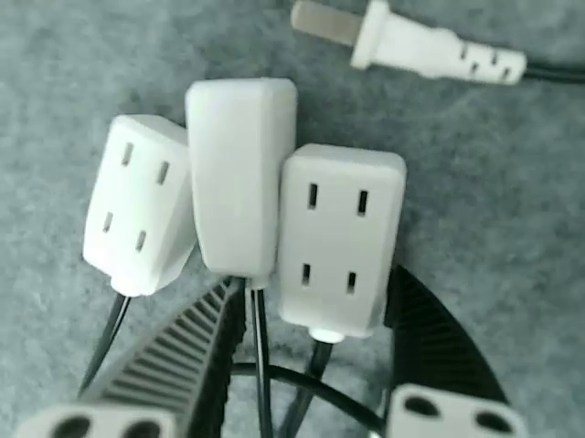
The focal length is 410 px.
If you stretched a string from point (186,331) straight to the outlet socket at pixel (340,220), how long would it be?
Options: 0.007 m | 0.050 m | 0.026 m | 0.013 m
0.050 m
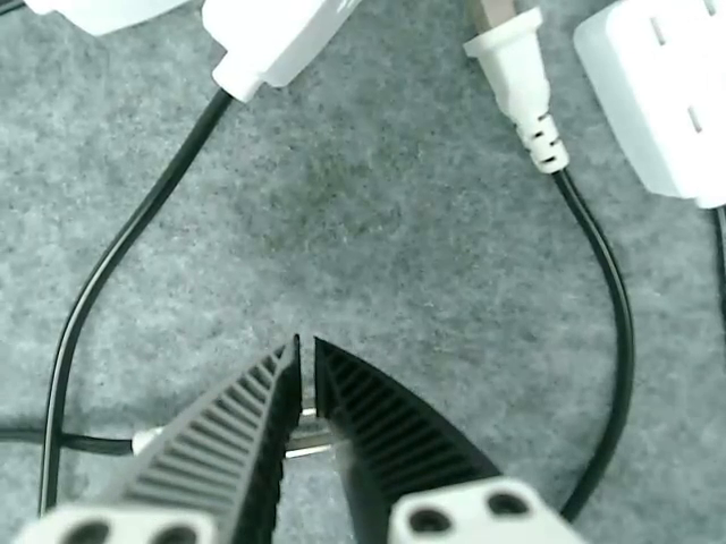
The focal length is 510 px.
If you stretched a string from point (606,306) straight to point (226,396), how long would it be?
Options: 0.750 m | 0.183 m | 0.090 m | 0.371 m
0.090 m
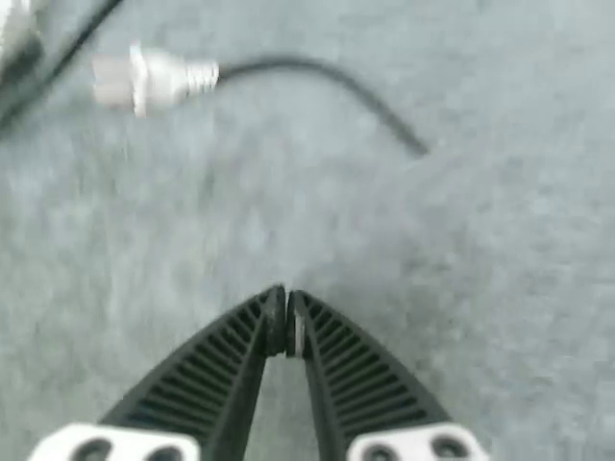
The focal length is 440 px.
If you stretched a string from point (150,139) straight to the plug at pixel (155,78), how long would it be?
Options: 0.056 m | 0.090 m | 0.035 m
0.035 m
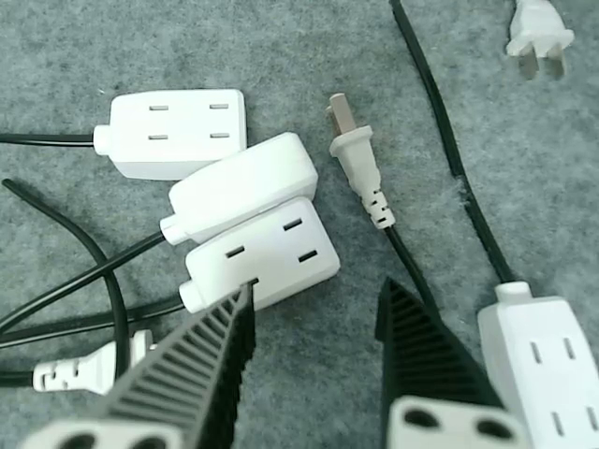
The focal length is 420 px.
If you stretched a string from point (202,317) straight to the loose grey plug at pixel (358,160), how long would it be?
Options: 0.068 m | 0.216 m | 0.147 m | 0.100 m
0.068 m
